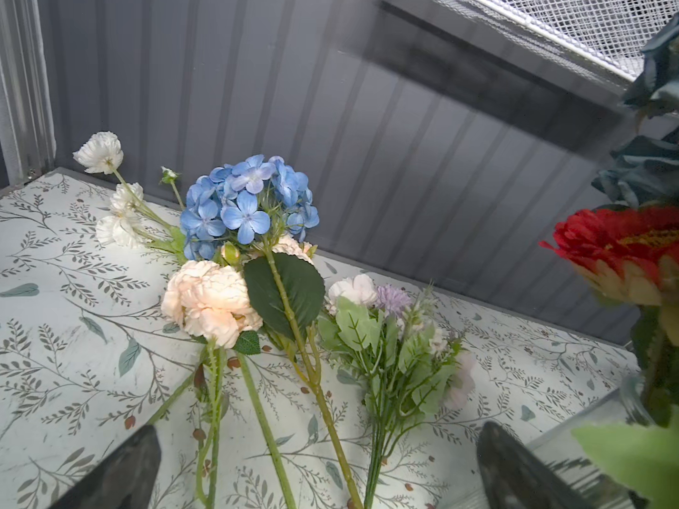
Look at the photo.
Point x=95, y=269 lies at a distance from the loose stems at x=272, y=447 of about 10.8 inches.
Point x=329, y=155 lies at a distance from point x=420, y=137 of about 5.4 inches.
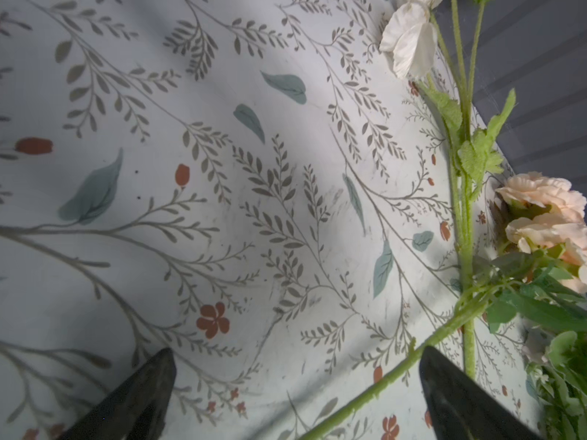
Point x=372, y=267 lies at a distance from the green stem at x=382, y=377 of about 2.5 inches.
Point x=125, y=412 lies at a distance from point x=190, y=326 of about 1.5 inches.
